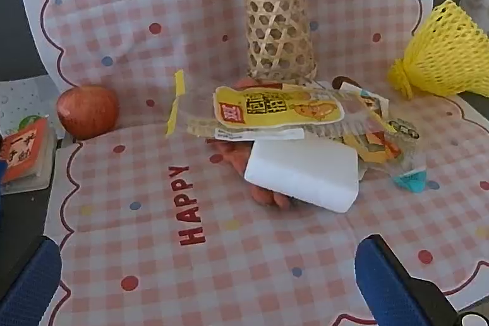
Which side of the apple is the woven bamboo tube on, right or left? right
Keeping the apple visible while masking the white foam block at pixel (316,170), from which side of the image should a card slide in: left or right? right
